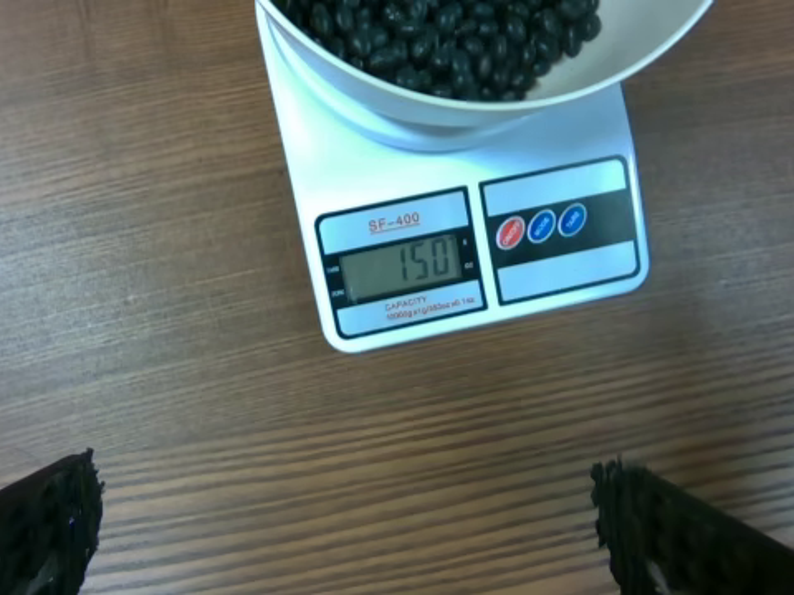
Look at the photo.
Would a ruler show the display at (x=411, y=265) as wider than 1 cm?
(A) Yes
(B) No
(A) Yes
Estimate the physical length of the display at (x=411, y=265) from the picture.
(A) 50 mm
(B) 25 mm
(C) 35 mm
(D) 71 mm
(A) 50 mm
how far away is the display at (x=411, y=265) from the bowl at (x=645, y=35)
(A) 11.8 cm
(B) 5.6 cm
(A) 11.8 cm
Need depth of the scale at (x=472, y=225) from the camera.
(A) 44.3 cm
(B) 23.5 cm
(B) 23.5 cm
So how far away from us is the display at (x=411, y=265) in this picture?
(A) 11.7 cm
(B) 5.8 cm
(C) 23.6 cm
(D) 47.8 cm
(C) 23.6 cm
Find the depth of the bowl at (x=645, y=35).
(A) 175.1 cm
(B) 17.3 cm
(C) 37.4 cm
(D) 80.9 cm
(B) 17.3 cm
